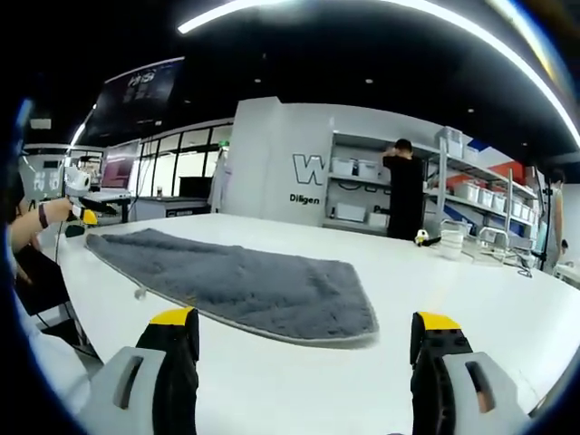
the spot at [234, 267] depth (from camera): 37.1 cm
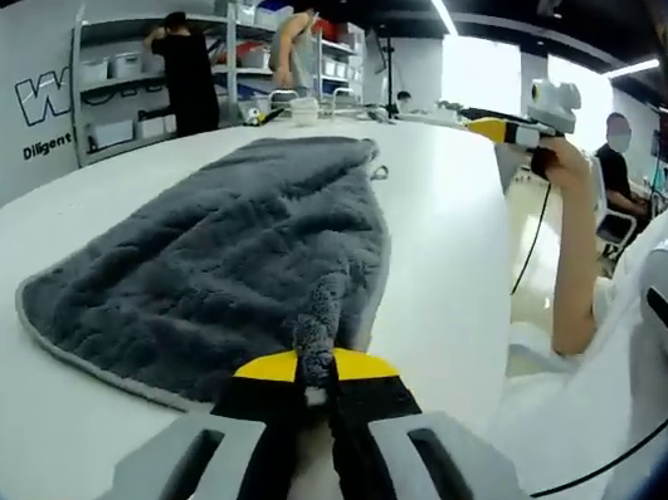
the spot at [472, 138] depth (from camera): 111.1 cm
